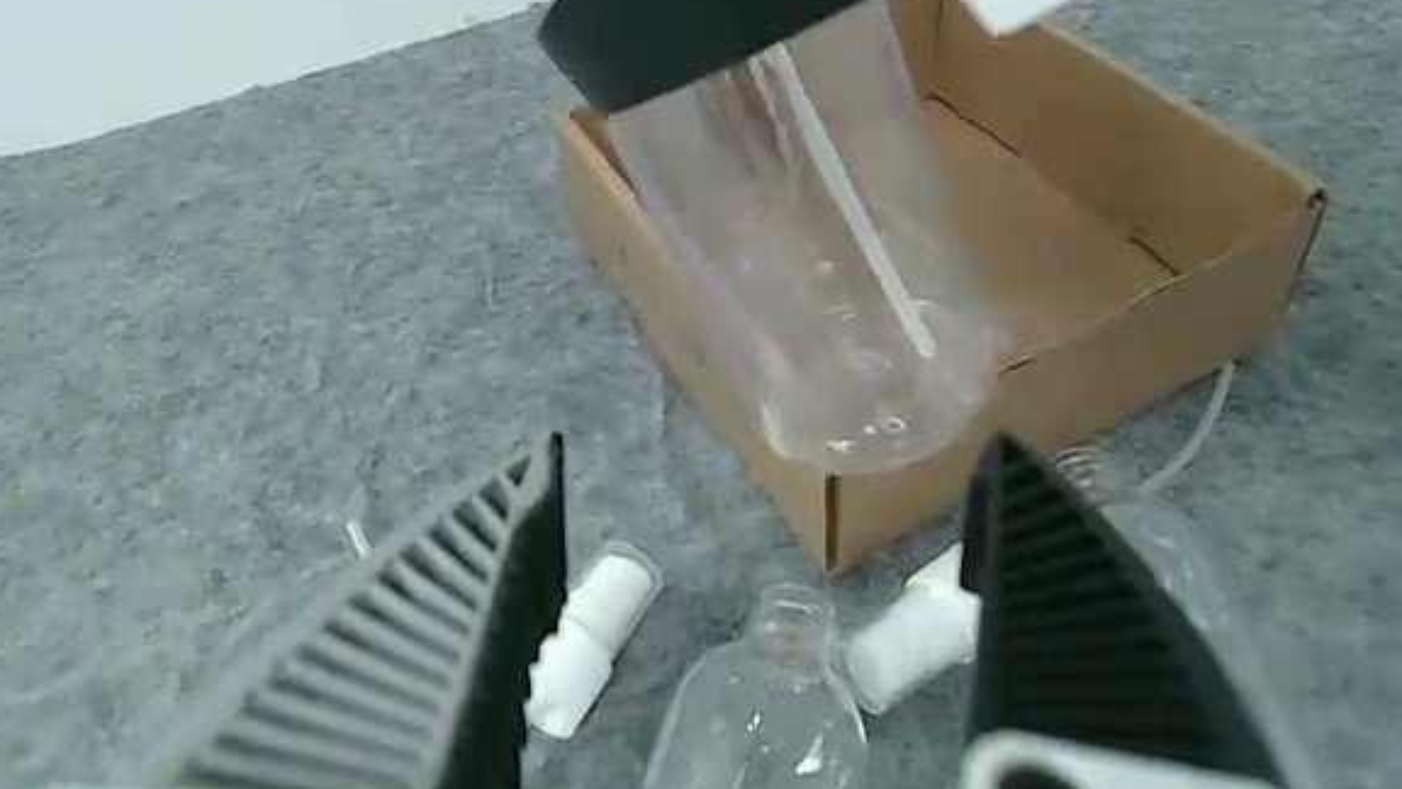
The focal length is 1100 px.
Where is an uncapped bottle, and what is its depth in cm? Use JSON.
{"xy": [748, 763], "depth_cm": 22.4}
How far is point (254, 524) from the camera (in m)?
0.274
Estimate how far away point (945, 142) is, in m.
0.346
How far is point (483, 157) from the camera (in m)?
0.367
